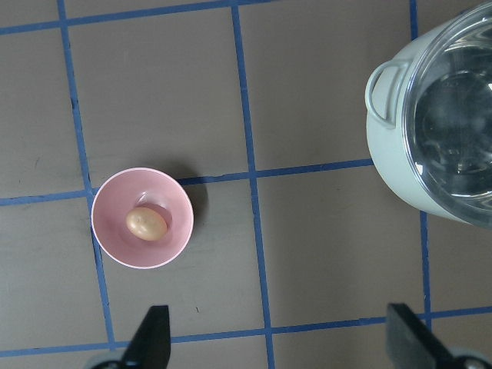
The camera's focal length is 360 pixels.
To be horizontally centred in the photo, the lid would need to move left.
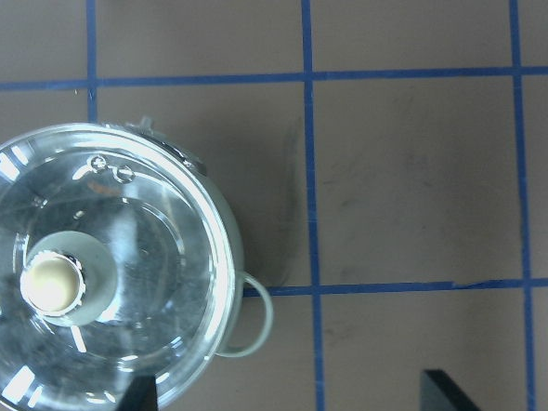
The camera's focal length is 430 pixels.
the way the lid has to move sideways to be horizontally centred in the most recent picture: right.
